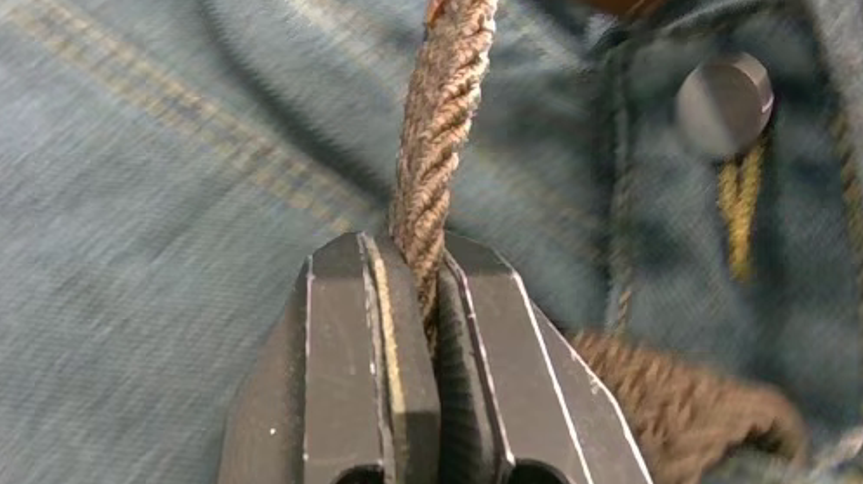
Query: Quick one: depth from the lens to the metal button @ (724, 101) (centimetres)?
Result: 11.7 centimetres
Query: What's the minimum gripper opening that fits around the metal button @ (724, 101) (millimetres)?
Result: 17 millimetres
